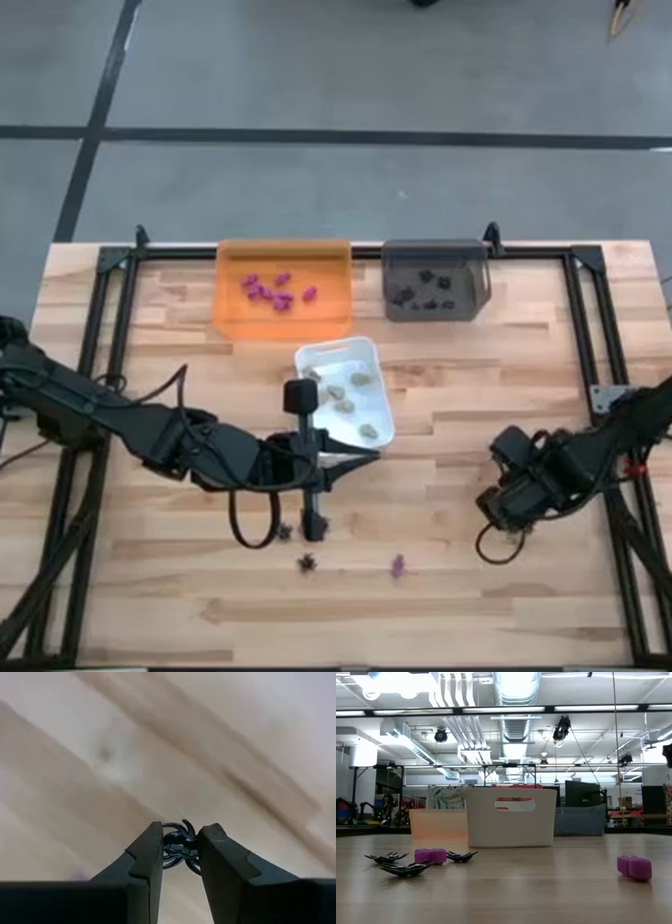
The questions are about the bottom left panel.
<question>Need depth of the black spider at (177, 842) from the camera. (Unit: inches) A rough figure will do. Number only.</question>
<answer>4</answer>
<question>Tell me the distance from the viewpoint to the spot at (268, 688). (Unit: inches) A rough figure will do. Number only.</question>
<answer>4</answer>
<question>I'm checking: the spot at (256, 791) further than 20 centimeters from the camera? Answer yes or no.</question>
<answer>No</answer>
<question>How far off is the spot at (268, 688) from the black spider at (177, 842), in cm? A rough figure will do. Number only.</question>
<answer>9</answer>
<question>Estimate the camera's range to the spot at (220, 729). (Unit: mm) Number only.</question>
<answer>115</answer>
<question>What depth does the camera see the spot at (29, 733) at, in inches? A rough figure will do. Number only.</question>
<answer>4</answer>
